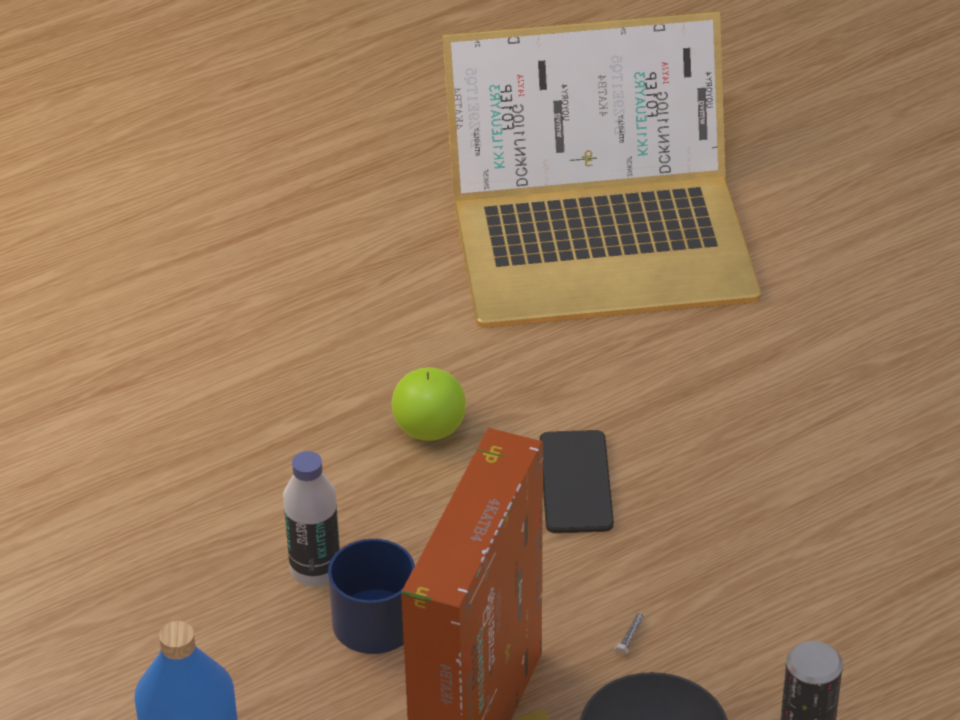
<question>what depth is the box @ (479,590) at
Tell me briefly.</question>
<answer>The camera is 2.4 meters from the box @ (479,590).</answer>
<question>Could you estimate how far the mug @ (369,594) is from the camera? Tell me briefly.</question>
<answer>Estimated at 2.8 meters.</answer>
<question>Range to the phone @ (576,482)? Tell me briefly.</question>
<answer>I'd estimate 2.9 meters.</answer>
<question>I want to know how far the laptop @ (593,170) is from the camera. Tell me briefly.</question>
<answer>The laptop @ (593,170) sits about 3.2 meters away.</answer>
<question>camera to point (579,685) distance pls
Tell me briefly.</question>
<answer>I'd estimate 2.7 meters.</answer>
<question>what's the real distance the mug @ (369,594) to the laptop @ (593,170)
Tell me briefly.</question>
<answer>Approximately 0.7 meters.</answer>
